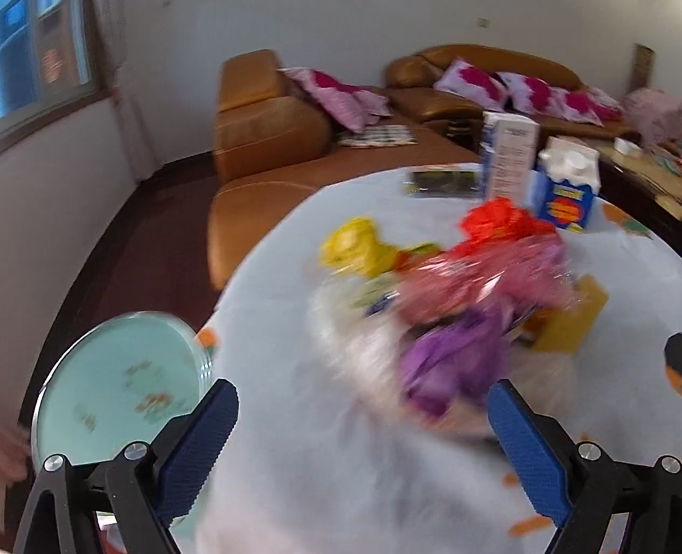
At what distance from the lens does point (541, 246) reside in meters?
0.165

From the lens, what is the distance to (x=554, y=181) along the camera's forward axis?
331mm

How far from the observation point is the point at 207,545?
0.164 m

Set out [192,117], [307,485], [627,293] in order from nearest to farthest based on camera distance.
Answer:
1. [307,485]
2. [627,293]
3. [192,117]

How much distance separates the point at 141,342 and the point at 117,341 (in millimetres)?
31

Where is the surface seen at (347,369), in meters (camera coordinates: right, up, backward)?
(0.004, -0.055, -0.193)

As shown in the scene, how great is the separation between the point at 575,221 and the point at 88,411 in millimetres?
638

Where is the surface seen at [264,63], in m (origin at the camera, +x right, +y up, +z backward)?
(-0.365, 0.983, -1.277)

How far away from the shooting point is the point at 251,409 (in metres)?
0.203

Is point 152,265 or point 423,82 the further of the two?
point 423,82

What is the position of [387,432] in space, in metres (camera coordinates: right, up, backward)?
(0.028, -0.096, -0.188)

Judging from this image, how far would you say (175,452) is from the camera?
6.6 cm

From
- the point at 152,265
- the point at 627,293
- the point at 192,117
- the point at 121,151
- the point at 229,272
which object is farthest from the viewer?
the point at 192,117

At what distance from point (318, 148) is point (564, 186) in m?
1.025

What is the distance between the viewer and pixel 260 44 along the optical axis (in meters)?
1.980

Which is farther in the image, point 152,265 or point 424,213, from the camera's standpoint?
point 152,265

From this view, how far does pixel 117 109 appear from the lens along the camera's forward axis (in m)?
1.724

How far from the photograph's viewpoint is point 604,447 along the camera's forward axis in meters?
0.150

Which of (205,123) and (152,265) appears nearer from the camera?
(152,265)

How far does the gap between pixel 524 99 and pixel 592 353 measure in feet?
8.223

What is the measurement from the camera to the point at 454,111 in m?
1.692

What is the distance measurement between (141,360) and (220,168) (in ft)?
3.118

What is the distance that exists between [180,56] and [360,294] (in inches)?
102.93
